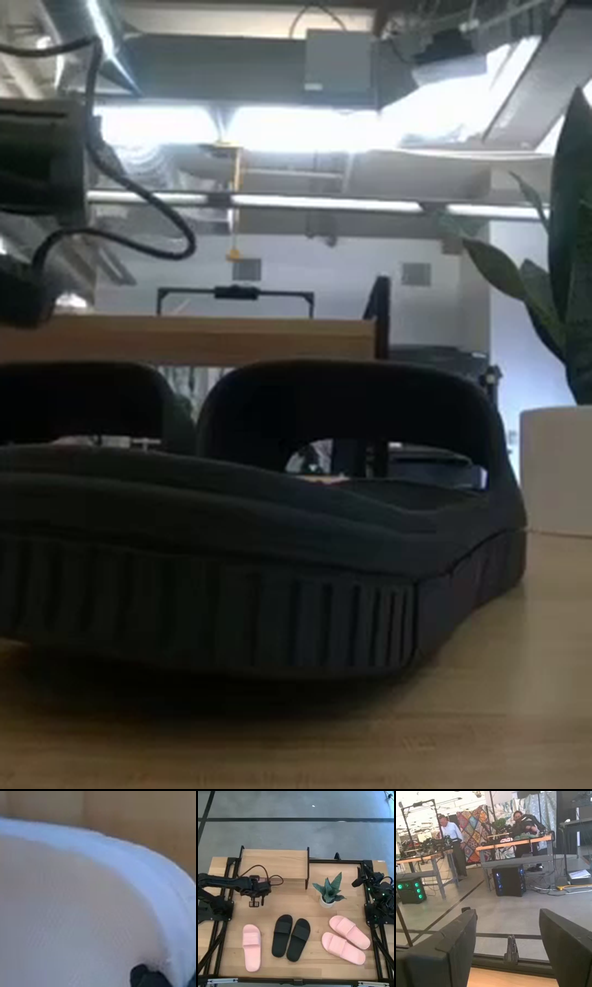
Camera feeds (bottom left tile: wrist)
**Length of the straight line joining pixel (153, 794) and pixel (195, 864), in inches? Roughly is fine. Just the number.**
1

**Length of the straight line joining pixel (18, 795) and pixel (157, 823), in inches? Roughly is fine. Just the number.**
2

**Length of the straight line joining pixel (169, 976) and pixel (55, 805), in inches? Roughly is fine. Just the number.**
3

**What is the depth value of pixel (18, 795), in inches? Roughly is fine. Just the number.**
6

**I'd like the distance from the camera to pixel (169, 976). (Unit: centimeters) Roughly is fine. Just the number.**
10

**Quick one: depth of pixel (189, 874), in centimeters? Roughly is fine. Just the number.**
14

